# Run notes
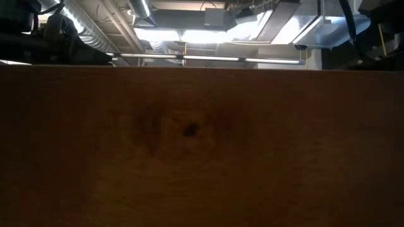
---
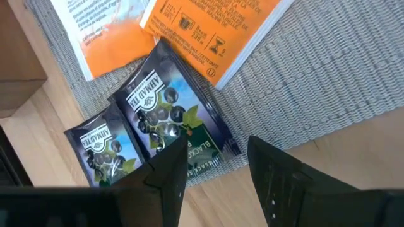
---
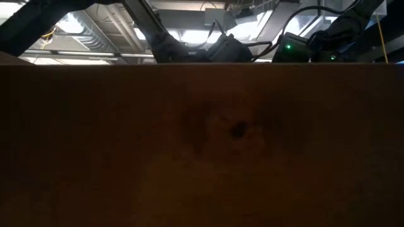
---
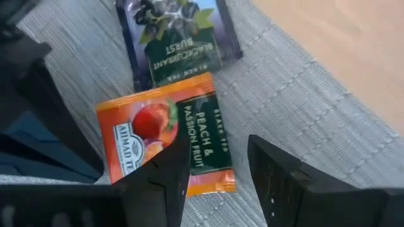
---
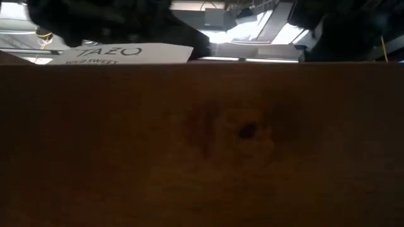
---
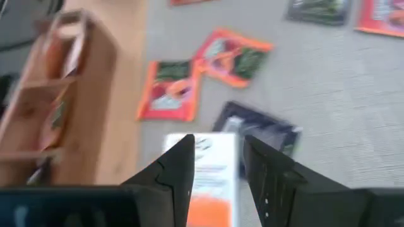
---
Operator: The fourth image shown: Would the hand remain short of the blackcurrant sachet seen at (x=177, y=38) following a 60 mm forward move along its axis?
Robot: no
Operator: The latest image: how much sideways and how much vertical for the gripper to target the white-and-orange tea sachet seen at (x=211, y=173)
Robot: 3 mm to the left and 43 mm down in the gripper frame.
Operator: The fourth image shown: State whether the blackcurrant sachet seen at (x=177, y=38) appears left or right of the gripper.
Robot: left
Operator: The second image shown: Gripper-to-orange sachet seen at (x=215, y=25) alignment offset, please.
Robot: Move 4 mm to the left and 61 mm up.
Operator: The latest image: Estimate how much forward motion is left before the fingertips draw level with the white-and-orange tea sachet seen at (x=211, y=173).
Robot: 36 mm or so.
